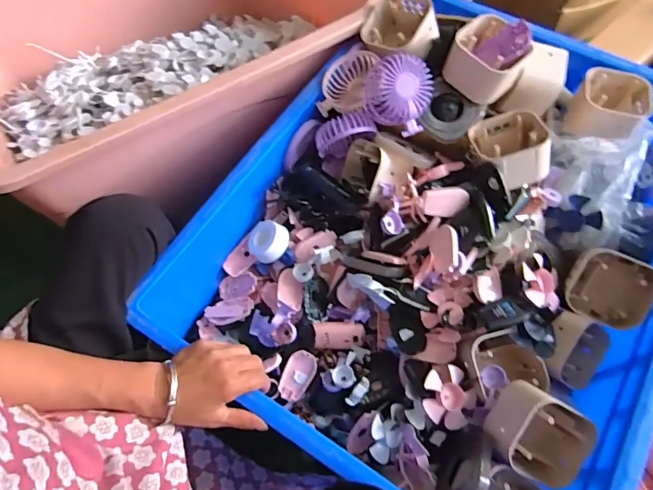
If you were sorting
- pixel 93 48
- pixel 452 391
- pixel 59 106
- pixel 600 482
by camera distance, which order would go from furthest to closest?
pixel 93 48, pixel 59 106, pixel 452 391, pixel 600 482

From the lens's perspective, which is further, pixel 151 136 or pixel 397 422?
pixel 151 136

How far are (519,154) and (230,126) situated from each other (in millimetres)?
424

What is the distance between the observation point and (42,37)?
2.735 ft

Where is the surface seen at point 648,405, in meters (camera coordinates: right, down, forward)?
(0.322, 0.161, 0.438)

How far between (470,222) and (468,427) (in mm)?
261

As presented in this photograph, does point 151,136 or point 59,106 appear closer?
point 151,136

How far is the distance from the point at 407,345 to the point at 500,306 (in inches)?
4.94

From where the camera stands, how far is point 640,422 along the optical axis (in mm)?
433

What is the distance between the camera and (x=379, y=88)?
57.1 cm

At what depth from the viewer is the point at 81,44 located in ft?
2.932

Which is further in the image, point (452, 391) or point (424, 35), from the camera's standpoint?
point (424, 35)

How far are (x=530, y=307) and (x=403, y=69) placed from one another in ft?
1.112

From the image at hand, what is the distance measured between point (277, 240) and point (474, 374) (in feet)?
1.006

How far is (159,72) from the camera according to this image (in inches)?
31.10

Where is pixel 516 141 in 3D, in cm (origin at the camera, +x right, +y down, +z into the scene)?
(26.0, -14.0, 60.2)

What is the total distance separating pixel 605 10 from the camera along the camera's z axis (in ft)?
3.649

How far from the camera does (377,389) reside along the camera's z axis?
572mm

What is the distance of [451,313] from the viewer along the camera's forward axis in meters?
0.557

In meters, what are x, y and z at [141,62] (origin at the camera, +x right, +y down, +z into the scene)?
(-0.349, -0.342, 0.814)

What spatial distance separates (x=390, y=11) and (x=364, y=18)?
0.195 feet

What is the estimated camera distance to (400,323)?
59.0 centimetres

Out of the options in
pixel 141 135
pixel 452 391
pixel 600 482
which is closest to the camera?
pixel 600 482
